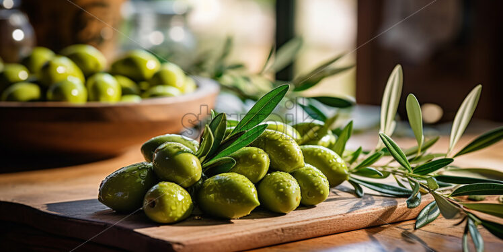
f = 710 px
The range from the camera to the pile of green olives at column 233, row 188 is thirty-one centimetres.
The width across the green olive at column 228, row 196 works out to two centimetres.
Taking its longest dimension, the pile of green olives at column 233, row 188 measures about eleven centimetres.
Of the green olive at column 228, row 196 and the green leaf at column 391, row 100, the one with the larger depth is the green leaf.
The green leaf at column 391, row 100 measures one centimetre across.
